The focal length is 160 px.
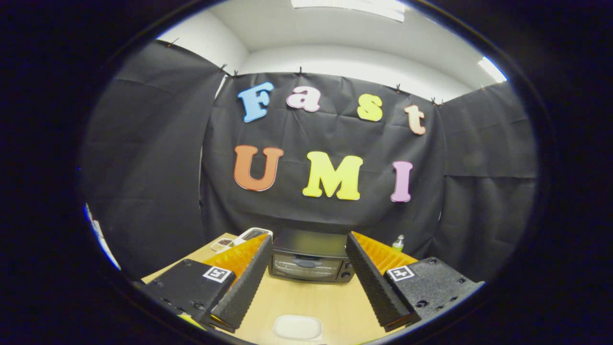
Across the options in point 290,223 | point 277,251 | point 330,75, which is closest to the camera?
point 277,251

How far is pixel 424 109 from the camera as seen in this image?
93.7 cm

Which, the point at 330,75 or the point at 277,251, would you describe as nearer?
the point at 277,251

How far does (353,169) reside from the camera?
92.6 centimetres

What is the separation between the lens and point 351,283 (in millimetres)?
502

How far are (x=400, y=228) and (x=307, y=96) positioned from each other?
1224 millimetres

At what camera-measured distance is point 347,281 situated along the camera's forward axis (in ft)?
1.49

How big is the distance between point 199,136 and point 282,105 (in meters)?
0.60

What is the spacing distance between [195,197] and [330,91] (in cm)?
125.5

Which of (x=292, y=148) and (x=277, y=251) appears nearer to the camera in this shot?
(x=277, y=251)

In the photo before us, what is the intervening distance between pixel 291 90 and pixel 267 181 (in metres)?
0.77

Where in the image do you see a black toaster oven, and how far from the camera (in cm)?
(310, 261), 45.8 cm

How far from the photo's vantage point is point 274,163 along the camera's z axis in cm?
91.9

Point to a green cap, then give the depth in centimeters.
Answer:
[398,243], 61.0 centimeters

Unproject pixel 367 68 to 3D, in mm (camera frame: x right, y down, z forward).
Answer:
(514, -1146, 1004)

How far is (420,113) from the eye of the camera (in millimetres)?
935

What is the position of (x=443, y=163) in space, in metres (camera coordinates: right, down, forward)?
(1.025, -0.140, 0.874)

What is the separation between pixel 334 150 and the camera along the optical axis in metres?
0.95

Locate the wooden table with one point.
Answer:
(306,299)

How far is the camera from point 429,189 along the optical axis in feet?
2.91
